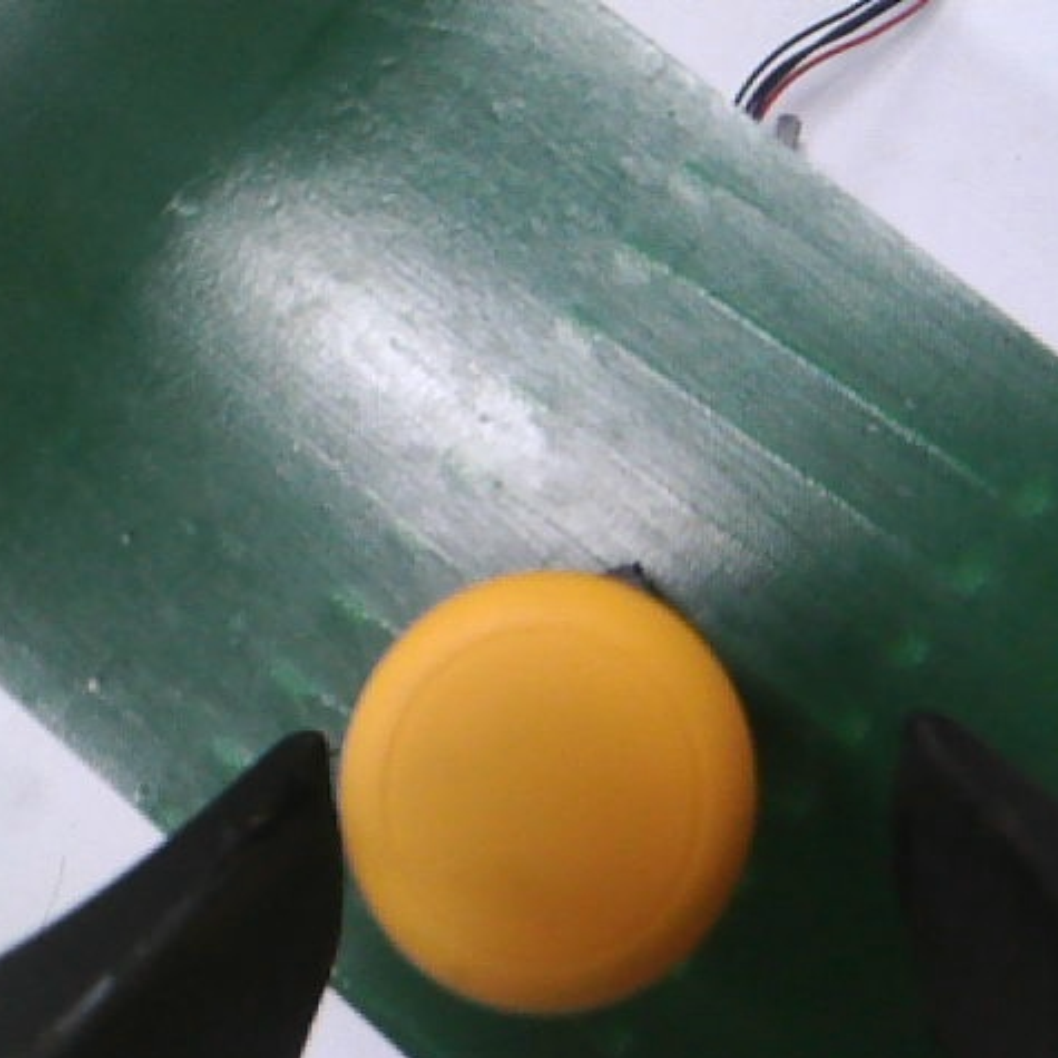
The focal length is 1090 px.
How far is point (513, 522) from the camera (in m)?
0.18
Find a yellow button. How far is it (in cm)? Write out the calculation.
Pixel: (549, 785)
Edge pixels: (546, 573), (546, 1012)
Span in pixels = 1012 - 573 = 439 px
Real span ~ 3.9 cm
Depth = focal length * real span / span in pixels = 1090 * 3.9 / 439 = 9.7 cm
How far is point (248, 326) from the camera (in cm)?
18.4
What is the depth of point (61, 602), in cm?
18.1
